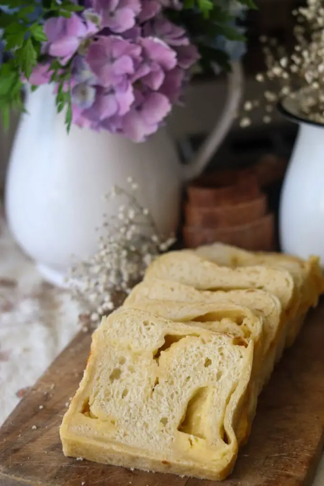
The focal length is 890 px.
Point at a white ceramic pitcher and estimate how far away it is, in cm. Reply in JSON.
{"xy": [87, 176], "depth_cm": 70.7}
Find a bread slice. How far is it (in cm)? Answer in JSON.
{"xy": [160, 397], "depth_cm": 57.8}
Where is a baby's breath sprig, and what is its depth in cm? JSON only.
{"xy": [117, 256], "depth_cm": 69.0}
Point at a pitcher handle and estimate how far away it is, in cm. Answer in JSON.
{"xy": [220, 125], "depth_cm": 75.1}
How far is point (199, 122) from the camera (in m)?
0.911
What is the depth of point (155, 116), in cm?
66.7
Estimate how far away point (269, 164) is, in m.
0.832
